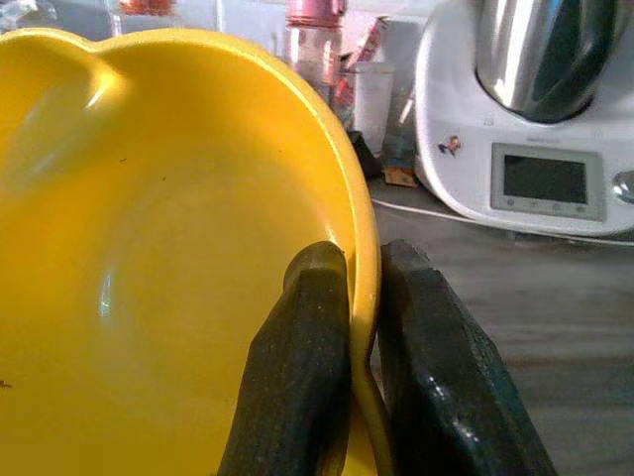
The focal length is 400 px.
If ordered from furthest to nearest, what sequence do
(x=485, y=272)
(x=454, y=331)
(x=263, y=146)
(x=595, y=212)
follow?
(x=595, y=212) > (x=485, y=272) > (x=263, y=146) > (x=454, y=331)

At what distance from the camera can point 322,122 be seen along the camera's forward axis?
0.082 m

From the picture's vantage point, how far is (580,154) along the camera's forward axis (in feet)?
1.536

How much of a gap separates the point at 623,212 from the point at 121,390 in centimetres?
51.5

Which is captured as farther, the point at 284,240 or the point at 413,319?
the point at 284,240

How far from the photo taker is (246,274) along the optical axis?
0.423 feet

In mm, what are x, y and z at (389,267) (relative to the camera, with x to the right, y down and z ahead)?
(14, 7, 80)

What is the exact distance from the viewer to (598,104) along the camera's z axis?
0.494m

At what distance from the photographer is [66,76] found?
0.115m

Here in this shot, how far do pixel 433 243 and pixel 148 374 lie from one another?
35.7 centimetres

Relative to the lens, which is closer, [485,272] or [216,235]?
[216,235]

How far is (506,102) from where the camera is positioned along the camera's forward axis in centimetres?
50.0

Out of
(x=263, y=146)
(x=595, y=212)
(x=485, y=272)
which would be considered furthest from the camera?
(x=595, y=212)

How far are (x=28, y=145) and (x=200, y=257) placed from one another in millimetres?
64

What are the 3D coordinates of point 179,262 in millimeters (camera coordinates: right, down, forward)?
(-47, 10, 138)

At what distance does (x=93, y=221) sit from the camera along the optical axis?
0.460 feet

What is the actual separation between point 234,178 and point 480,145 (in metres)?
0.422

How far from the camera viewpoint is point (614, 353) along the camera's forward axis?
291 millimetres

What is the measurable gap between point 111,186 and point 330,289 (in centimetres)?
10.3

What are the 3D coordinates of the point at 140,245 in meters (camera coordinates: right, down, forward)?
(-0.063, 0.004, 0.142)

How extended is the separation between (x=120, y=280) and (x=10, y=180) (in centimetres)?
4.6

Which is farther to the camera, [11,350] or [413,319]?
[11,350]

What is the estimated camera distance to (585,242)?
467 millimetres
